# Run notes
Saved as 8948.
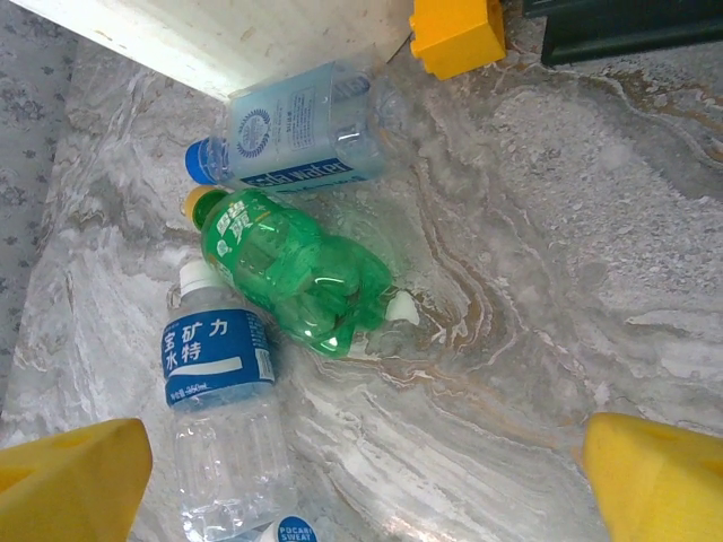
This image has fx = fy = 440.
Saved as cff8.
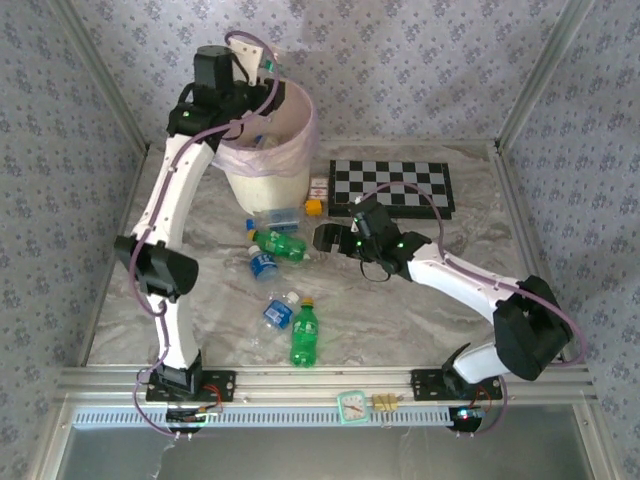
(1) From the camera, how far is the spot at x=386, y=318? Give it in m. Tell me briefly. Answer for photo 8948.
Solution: Depth: 0.25 m.
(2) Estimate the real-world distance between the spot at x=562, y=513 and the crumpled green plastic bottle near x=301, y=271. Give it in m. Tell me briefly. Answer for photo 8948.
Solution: Close to 0.16 m.
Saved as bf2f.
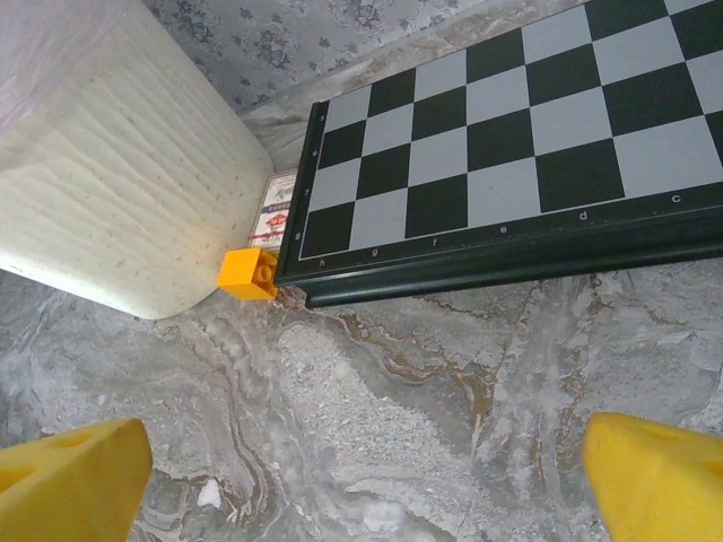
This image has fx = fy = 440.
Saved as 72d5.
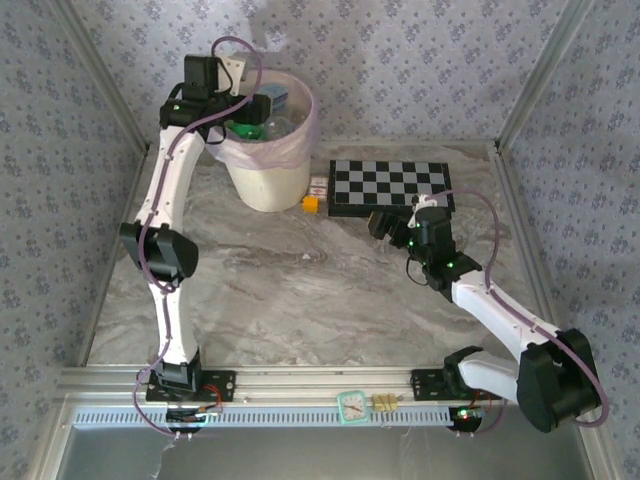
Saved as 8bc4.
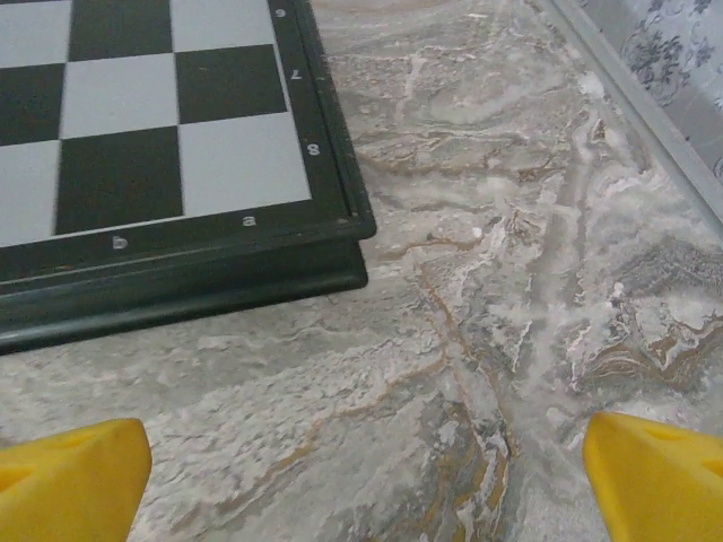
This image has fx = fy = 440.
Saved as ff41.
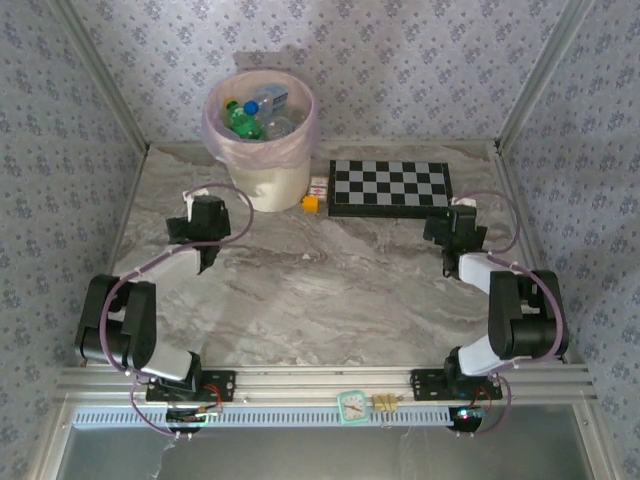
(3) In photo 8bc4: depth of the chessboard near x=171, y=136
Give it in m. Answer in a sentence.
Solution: That's 0.15 m.
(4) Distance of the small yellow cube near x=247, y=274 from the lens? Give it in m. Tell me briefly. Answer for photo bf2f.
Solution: Looks like 0.34 m.
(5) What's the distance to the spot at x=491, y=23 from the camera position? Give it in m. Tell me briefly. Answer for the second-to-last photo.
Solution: 0.26 m, roughly.
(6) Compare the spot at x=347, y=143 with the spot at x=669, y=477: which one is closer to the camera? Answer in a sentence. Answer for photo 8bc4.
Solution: The spot at x=669, y=477 sits closer.
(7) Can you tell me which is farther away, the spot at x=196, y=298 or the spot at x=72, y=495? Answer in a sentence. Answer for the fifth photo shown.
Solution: The spot at x=196, y=298 is farther.
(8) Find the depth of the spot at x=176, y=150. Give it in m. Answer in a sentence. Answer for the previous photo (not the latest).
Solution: The spot at x=176, y=150 sits about 0.15 m away.
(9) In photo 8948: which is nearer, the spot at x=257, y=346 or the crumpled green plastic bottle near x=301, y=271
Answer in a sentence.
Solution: The crumpled green plastic bottle near x=301, y=271 is nearer the lens.
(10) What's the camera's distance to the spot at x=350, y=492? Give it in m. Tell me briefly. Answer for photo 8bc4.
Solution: Somewhere near 0.14 m.
